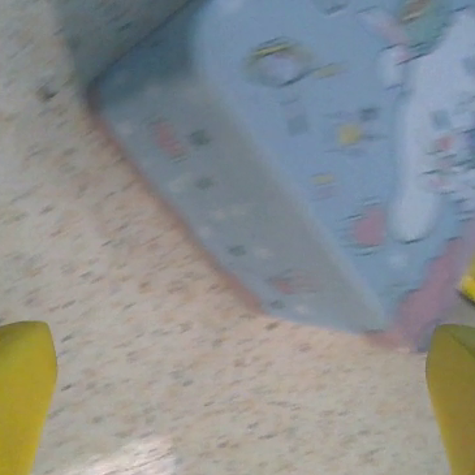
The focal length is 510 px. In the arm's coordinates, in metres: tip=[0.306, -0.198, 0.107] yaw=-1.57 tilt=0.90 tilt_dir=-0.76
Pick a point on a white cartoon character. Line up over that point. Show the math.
White cartoon character: at (448, 60)
Going straight down, the gripper lands at: (51, 296)
Error right in the picture ~ 0.111 m
Error up in the picture ~ 0.083 m
Picture right, in the arm's axes = (cos(yaw), sin(yaw)) = (cos(-1.57), sin(-1.57)) = (0.001, -1.000)
Picture up, in the arm's axes = (-sin(yaw), cos(yaw)) = (1.000, 0.001)
Move = error right * picture right + error up * picture up = 0.111 * (0.001, -1.000) + 0.083 * (1.000, 0.001) = (0.083, -0.111) m
Goal = tip + move = (0.306, -0.198) + (0.083, -0.111) = (0.389, -0.309) m
Length of the move = sqrt(0.083**2 + (-0.111)**2) = 0.139 m
Lined up already (within 0.02 m)? 0.139 >= 0.02, so no
